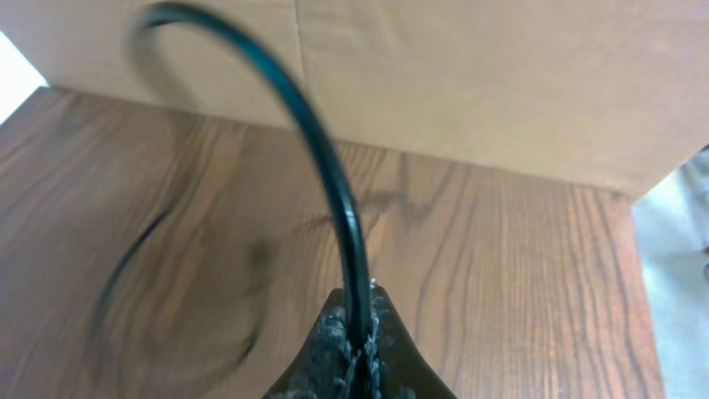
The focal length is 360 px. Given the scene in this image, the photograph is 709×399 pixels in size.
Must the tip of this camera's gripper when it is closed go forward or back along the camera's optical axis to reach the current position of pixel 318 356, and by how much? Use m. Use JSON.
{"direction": "back", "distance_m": 0.032}

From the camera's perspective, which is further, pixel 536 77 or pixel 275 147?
pixel 275 147

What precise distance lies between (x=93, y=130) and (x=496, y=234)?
0.528 m

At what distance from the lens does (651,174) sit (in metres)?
0.387

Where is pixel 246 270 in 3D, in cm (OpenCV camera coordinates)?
(-10.9, 7.6, 37.2)

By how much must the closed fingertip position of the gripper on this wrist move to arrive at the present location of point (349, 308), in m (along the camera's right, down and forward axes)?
(0.000, -0.010, -0.015)

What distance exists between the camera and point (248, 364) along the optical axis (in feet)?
1.067

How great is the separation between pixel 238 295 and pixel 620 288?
1.258 ft

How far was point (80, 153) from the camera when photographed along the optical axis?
456 millimetres

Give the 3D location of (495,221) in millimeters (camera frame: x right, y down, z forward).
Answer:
(161, 26, 399)

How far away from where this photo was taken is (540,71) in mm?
325

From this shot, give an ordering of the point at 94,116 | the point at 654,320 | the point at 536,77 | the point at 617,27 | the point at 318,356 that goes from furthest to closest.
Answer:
1. the point at 94,116
2. the point at 654,320
3. the point at 536,77
4. the point at 617,27
5. the point at 318,356

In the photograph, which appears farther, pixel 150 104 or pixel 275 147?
pixel 150 104

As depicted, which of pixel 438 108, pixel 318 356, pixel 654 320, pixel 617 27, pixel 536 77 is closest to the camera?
pixel 318 356

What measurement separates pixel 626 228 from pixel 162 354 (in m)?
0.495

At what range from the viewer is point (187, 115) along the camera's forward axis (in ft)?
1.604

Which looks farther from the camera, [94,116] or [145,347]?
[94,116]

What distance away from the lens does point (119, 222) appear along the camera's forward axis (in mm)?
404

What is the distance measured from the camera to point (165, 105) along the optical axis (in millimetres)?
496

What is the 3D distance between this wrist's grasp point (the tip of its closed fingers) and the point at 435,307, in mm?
278

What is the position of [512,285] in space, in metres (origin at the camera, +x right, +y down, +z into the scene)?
(0.162, 0.088, 0.361)

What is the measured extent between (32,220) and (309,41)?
373mm

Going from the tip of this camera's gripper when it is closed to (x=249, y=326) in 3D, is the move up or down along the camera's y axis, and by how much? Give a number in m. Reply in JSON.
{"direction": "down", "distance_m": 0.088}

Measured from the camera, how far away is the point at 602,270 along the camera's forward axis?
0.367 metres

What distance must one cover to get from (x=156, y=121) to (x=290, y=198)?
230 millimetres

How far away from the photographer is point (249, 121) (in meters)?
0.478

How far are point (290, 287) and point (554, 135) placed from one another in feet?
1.042
